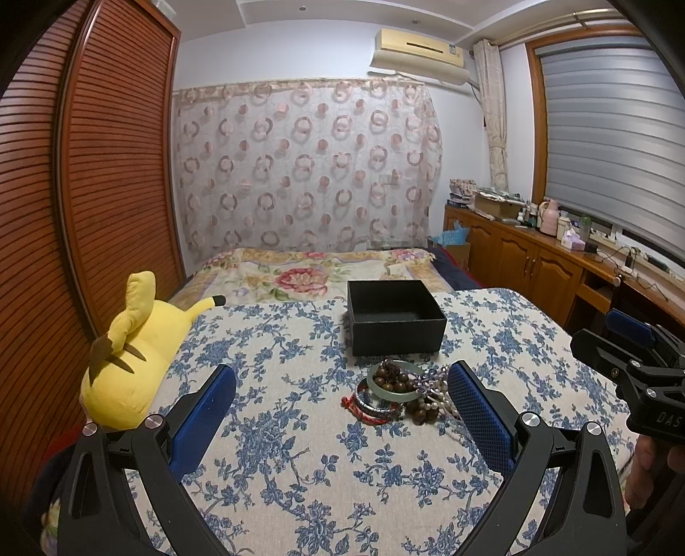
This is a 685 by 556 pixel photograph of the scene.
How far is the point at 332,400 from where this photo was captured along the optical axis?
284 millimetres

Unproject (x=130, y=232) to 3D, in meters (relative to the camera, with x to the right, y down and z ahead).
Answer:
(-0.810, -0.223, 0.745)

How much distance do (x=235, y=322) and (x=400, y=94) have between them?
7.518 ft

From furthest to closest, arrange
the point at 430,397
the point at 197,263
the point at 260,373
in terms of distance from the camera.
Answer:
the point at 197,263 > the point at 260,373 > the point at 430,397

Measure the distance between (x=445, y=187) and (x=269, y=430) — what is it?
8.107 ft

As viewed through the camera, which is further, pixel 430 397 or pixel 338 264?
pixel 338 264

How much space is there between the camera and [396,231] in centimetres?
228.9

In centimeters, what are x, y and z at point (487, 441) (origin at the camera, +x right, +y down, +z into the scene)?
(4.9, 5.1, 6.9)

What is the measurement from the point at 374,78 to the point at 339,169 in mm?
916

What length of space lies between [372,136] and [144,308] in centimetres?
206.9

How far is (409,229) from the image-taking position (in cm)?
229.0

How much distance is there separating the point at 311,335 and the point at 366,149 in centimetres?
201.4

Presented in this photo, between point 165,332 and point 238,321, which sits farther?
point 165,332

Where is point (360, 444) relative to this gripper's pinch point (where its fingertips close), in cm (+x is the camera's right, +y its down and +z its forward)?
(1.8, 11.8, 9.9)

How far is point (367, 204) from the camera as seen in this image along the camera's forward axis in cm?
216.8

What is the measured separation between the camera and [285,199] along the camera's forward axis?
2045mm

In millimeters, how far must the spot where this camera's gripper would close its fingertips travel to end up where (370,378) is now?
172

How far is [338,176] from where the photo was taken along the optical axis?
80.09 inches

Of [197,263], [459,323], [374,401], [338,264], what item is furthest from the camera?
[197,263]

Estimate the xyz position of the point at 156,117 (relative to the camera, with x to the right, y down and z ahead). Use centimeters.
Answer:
(-85.3, -79.9, 77.9)

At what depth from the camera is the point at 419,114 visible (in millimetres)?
1846

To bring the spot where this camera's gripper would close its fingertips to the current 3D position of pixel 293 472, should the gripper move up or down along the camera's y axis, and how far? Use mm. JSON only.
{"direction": "down", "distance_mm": 133}

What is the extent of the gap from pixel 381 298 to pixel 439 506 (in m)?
0.34

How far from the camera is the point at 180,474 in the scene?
5.4cm

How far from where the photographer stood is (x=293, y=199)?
2.06m

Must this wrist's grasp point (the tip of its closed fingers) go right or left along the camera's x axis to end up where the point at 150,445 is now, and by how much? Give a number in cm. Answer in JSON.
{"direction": "left", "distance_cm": 5.4}

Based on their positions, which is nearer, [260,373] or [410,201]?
[260,373]
